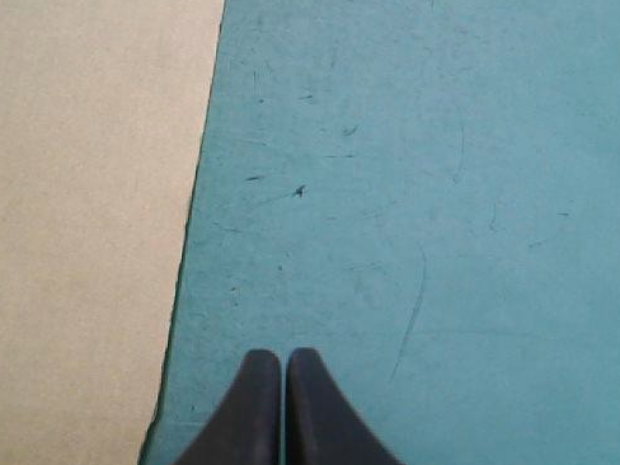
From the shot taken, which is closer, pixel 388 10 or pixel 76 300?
pixel 76 300

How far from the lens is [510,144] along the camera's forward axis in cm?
25.4

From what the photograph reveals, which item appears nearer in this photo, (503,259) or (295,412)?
(295,412)

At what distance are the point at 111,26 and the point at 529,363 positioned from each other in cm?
20.5

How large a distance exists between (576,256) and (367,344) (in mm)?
85

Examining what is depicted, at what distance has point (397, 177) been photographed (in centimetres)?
24.8

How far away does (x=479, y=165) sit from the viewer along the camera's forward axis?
0.824 feet

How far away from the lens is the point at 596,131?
0.846ft

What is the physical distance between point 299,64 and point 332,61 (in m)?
0.014

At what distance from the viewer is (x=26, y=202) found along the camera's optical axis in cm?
23.0

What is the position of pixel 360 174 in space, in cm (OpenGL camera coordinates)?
(2.0, 2.3, -24.8)

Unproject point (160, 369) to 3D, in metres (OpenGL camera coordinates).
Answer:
(-0.053, -0.048, -0.219)

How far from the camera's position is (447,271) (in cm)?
23.8

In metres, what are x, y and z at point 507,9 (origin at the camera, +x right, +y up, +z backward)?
(0.083, 0.094, -0.273)

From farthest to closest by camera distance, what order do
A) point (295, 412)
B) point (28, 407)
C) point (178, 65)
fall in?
point (178, 65) → point (28, 407) → point (295, 412)

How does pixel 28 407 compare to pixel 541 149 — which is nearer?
pixel 28 407

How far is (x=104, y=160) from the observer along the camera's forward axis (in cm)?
23.8

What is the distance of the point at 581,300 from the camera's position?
0.238 m

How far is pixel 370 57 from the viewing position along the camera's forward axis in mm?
263

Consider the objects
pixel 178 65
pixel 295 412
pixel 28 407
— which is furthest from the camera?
pixel 178 65

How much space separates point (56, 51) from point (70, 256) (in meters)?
0.084

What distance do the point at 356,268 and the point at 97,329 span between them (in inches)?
3.81

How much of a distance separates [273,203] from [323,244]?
0.98 inches
